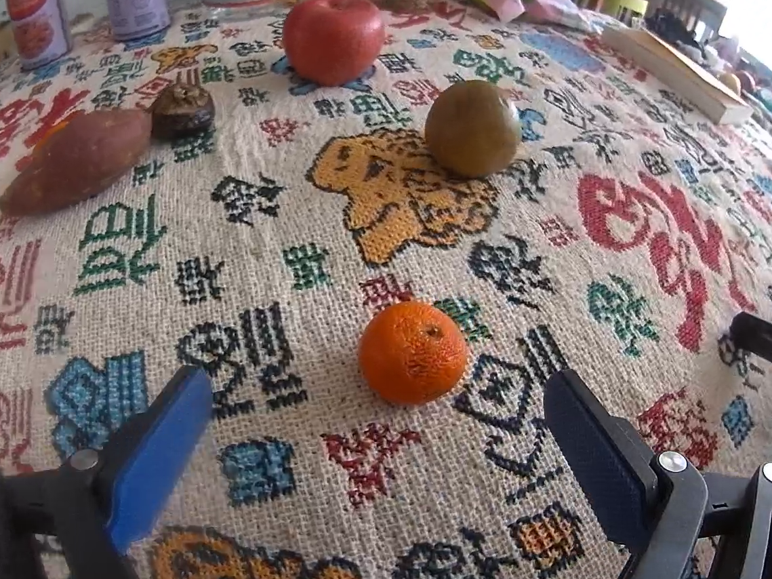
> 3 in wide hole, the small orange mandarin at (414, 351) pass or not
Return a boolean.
True
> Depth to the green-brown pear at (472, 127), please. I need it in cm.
18.3
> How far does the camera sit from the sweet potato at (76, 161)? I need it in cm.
15.7
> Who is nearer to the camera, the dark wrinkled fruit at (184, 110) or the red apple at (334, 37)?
dark wrinkled fruit
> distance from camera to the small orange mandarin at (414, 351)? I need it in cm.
11.6
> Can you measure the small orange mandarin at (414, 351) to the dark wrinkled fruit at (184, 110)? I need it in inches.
6.8
